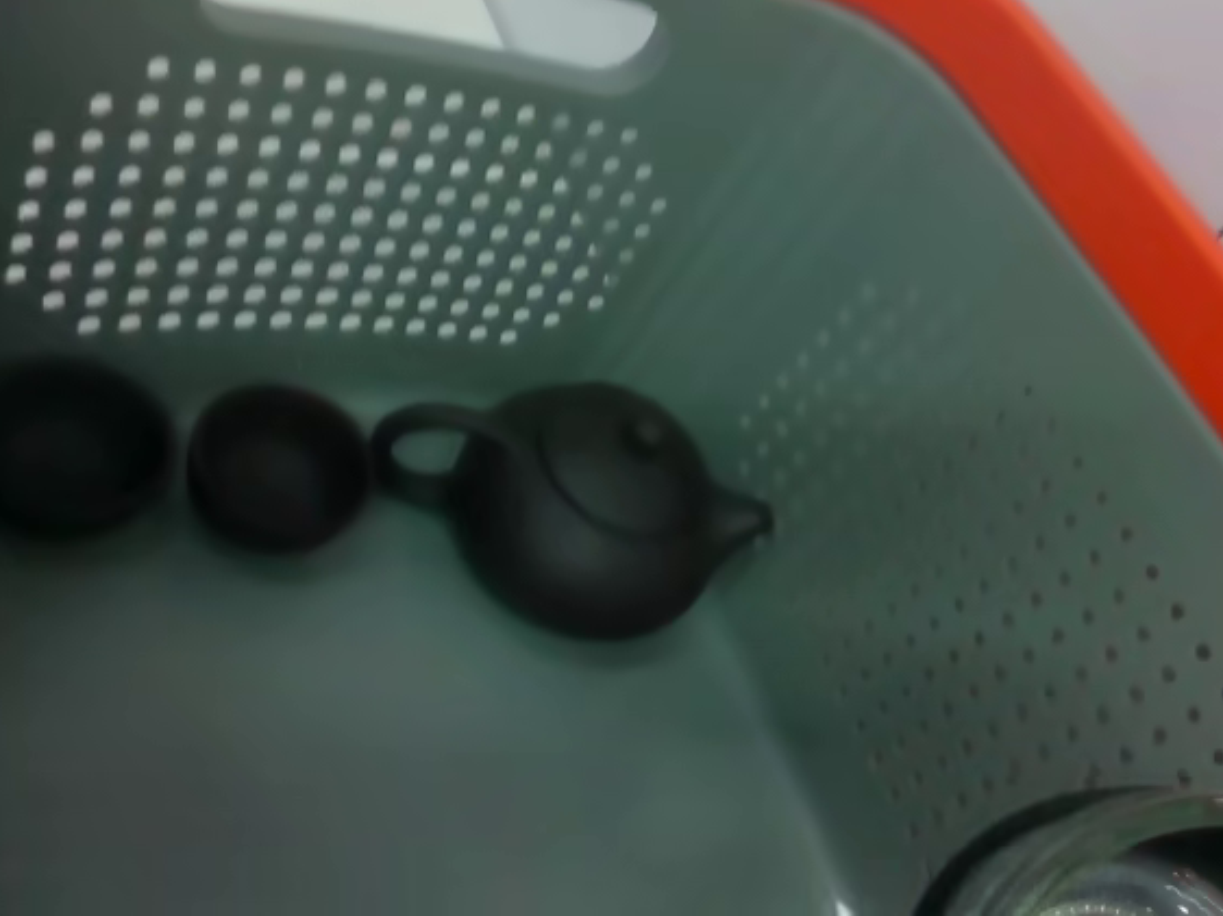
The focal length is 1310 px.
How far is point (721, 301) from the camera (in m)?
0.389
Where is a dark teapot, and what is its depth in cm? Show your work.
Pixel: (588, 512)
Opposite edges: (481, 576), (648, 398)
Size in the image = √((648 − 481)² + (576 − 398)²) = 244 px
Physical size ≈ 7.0 cm
Distance = focal length × physical size ÷ size in the image = 1310 × 7.0 ÷ 244 = 37.6 cm
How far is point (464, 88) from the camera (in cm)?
31.7
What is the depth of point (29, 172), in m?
0.290
